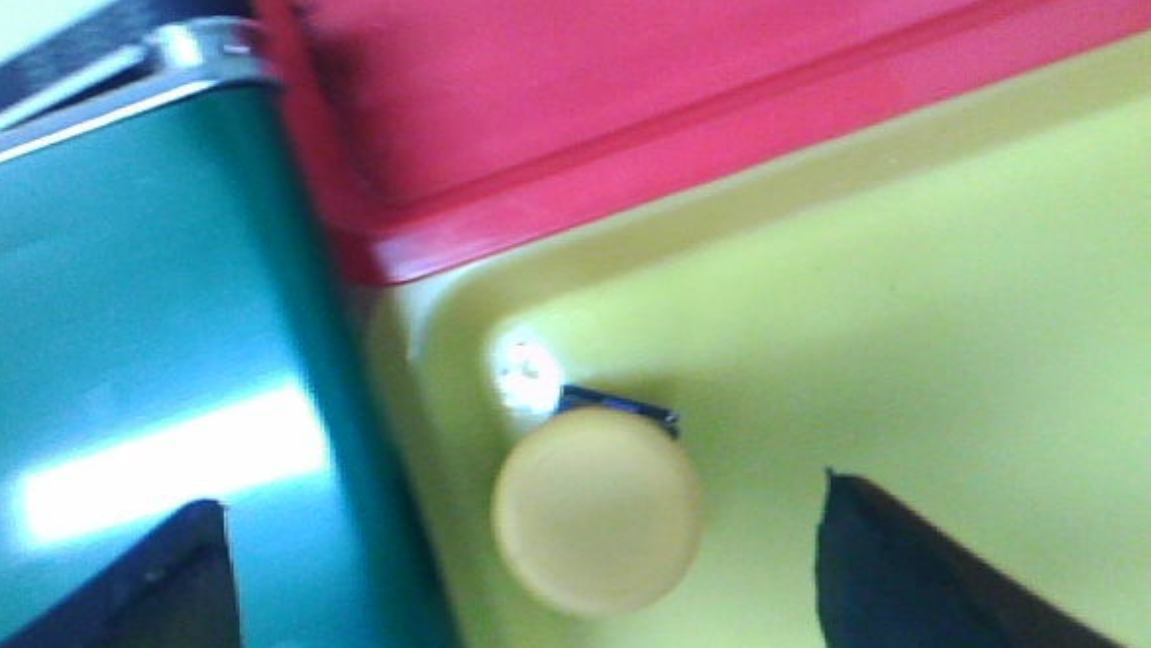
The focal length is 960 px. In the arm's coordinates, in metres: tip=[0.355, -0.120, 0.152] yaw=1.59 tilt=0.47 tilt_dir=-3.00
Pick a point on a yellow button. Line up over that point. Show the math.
Yellow button: pixel (596, 513)
Spot straight below the gripper: (559, 511)
Gap right in the picture ≈ 0.007 m
Gap up in the picture ≈ 0.000 m
Picture right, in the arm's axes = (cos(yaw), sin(yaw)) = (cos(1.59), sin(1.59)) = (-0.019, 1.000)
Picture up, in the arm's axes = (-sin(yaw), cos(yaw)) = (-1.000, -0.019)
Move = gap right × picture right + gap up × picture up = 0.007 × (-0.019, 1.000) + 0.000 × (-1.000, -0.019) = (0.000, 0.007) m
Target = tip + move = (0.355, -0.120) + (0.000, 0.007) = (0.355, -0.113) m
Distance to move = √(0.000² + 0.007²) = 0.007 m
Lined up before the move (within 0.02 m)? 0.007 < 0.02, so yes
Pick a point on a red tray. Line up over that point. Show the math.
Red tray: pixel (680, 10)
Spot straight below the gripper: (559, 511)
Gap right in the picture ≈ 0.032 m
Gap up in the picture ≈ 0.119 m
Picture right, in the arm's axes = (cos(yaw), sin(yaw)) = (cos(1.59), sin(1.59)) = (-0.019, 1.000)
Picture up, in the arm's axes = (-sin(yaw), cos(yaw)) = (-1.000, -0.019)
Move = gap right × picture right + gap up × picture up = 0.032 × (-0.019, 1.000) + 0.119 × (-1.000, -0.019) = (-0.120, 0.030) m
Target = tip + move = (0.355, -0.120) + (-0.120, 0.030) = (0.235, -0.090) m
Distance to move = √((-0.120)² + 0.030²) = 0.124 m
Lined up before the move (within 0.02 m)? 0.124 ≥ 0.02, so no
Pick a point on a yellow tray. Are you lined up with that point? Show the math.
Yellow tray: pixel (916, 303)
Spot straight below the gripper: (559, 511)
Gap right in the picture ≈ 0.089 m
Gap up in the picture ≈ 0.042 m
Picture right, in the arm's axes = (cos(yaw), sin(yaw)) = (cos(1.59), sin(1.59)) = (-0.019, 1.000)
Picture up, in the arm's axes = (-sin(yaw), cos(yaw)) = (-1.000, -0.019)
Move = gap right × picture right + gap up × picture up = 0.089 × (-0.019, 1.000) + 0.042 × (-1.000, -0.019) = (-0.044, 0.088) m
Target = tip + move = (0.355, -0.120) + (-0.044, 0.088) = (0.311, -0.032) m
Distance to move = √((-0.044)² + 0.088²) = 0.098 m
Lined up (within 0.02 m)? 0.098 ≥ 0.02, so no
